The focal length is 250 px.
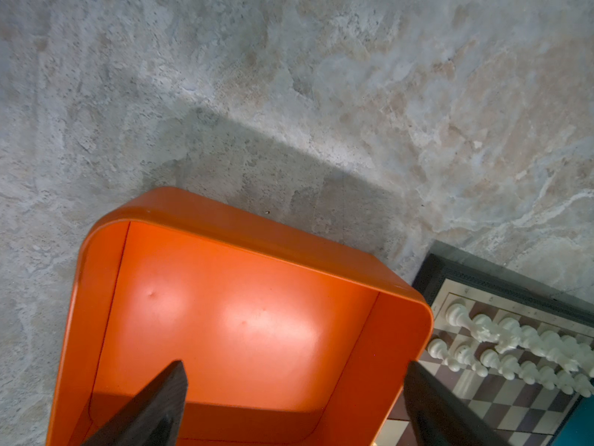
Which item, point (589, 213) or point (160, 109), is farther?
point (589, 213)

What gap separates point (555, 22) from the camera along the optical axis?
0.585 ft

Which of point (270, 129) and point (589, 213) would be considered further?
point (589, 213)

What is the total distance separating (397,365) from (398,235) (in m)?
0.086

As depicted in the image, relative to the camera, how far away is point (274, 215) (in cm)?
17.0

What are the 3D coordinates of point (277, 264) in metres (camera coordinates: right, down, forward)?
(-0.014, 0.027, 0.177)

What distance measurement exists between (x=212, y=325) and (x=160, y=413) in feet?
0.351

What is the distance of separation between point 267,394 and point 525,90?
0.969 feet

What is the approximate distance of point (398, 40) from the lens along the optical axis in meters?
0.159

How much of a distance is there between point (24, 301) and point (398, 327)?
0.239 m

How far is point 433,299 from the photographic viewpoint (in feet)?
0.658

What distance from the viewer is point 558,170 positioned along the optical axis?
0.704 feet

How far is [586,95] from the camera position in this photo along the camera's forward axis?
200 mm

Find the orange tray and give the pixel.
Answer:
[252,227]

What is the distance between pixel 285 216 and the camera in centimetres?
17.2

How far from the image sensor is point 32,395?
0.166 meters

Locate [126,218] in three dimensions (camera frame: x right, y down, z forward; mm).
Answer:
(-66, -1, 96)

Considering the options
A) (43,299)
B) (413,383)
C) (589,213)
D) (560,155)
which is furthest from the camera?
(589,213)
